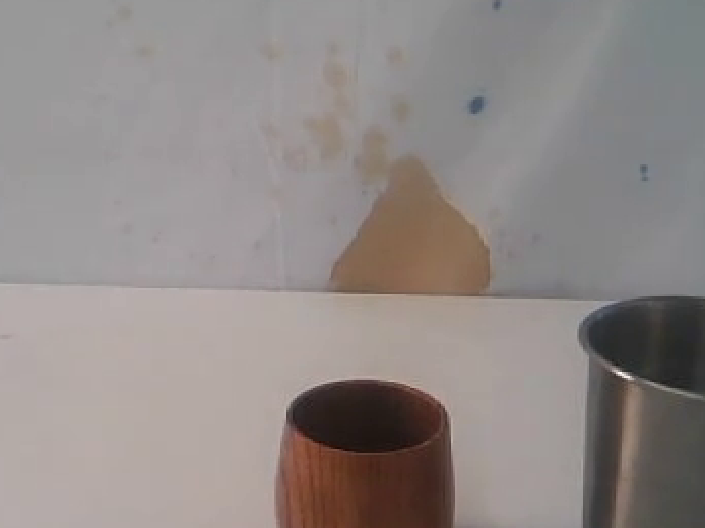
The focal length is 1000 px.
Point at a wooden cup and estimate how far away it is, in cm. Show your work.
Pixel: (364, 476)
Edges: (277, 490), (452, 490)
Span in the image = 452 - 277 = 175 px
True span: about 7.0 cm
Distance from the camera = focal length * true span / span in the image = 1000 * 7.0 / 175 = 40.0 cm
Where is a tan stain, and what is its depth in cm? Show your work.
Pixel: (415, 242)
Edges: (410, 157), (410, 293)
Span in the image = 293 - 157 = 136 px
True span: about 9.9 cm
Distance from the camera = focal length * true span / span in the image = 1000 * 9.9 / 136 = 72.8 cm
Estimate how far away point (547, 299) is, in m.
0.716
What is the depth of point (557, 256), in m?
0.701
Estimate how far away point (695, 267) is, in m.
0.690
